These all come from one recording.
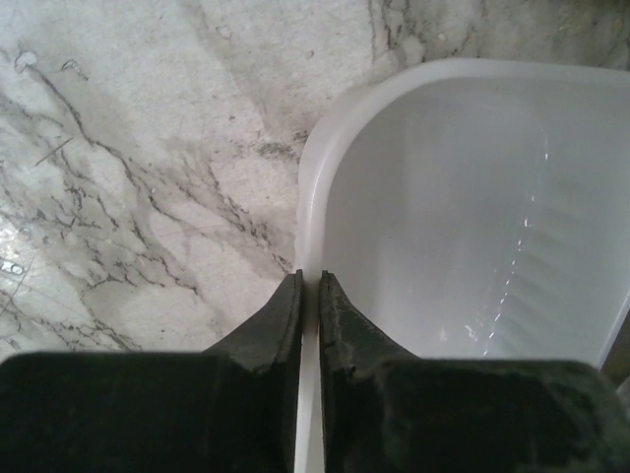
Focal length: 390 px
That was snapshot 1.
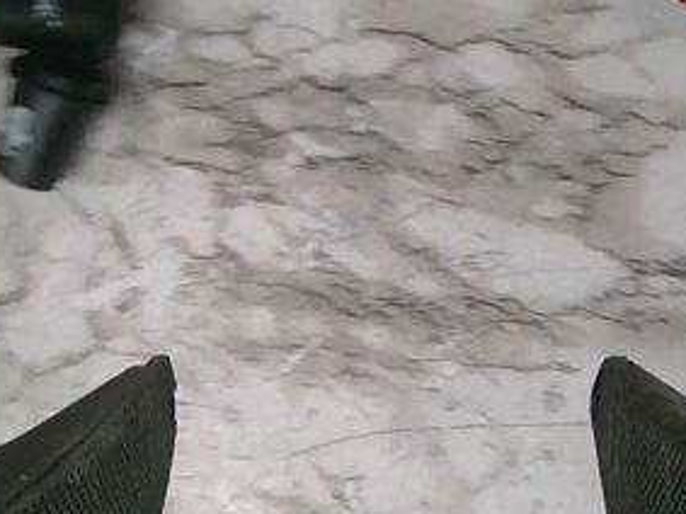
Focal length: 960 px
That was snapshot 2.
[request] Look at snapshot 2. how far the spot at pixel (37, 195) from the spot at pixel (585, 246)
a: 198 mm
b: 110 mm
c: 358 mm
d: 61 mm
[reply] a
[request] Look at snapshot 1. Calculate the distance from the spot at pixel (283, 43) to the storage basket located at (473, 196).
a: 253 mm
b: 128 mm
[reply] b
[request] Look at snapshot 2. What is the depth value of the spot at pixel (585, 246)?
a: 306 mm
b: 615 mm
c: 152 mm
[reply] a
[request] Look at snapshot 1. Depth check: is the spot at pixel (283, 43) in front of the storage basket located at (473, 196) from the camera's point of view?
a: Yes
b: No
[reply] a
